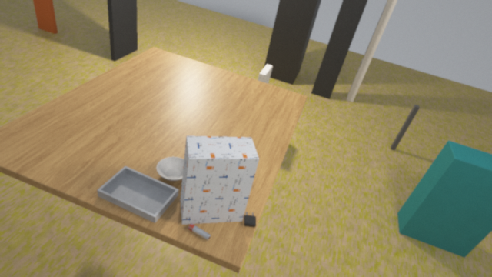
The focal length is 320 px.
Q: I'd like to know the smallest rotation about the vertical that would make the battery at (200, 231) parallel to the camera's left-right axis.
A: around 28 deg
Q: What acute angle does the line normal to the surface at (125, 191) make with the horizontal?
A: around 90 deg
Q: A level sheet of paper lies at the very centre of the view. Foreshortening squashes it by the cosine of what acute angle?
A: around 54 deg
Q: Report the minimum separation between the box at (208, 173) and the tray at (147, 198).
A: around 0.016m
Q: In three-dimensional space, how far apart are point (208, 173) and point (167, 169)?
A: around 0.310m
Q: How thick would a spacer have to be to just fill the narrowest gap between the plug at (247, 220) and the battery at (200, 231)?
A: around 0.108m
